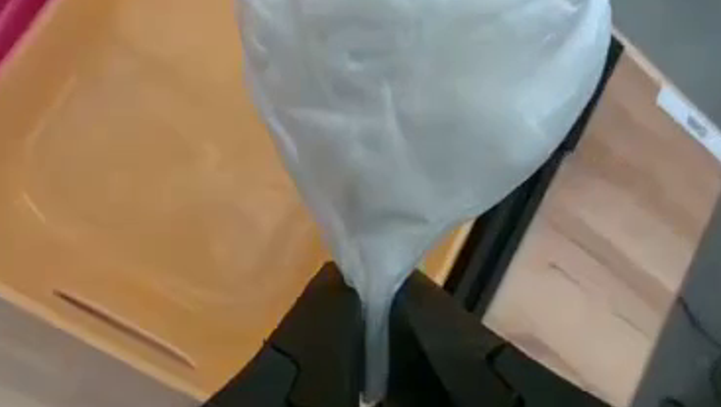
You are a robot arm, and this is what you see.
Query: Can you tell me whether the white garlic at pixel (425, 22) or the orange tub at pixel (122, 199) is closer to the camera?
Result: the white garlic
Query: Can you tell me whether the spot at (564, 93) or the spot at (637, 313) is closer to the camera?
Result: the spot at (564, 93)
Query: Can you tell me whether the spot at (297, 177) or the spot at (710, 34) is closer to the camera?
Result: the spot at (297, 177)
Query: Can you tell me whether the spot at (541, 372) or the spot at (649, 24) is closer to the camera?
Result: the spot at (541, 372)
